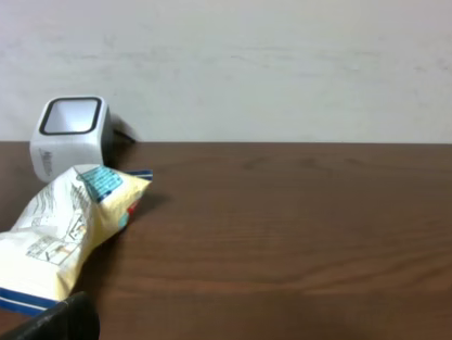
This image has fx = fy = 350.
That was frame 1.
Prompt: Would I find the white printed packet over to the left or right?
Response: left

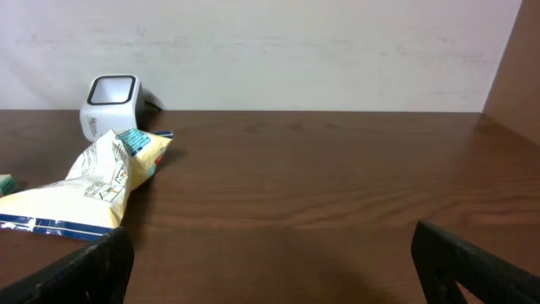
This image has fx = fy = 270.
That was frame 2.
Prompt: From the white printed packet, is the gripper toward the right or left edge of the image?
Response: right

